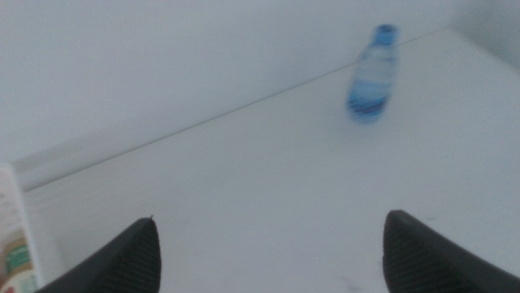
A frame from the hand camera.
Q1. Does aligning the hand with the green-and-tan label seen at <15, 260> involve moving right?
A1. No.

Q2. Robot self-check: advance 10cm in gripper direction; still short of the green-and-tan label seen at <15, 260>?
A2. Yes.

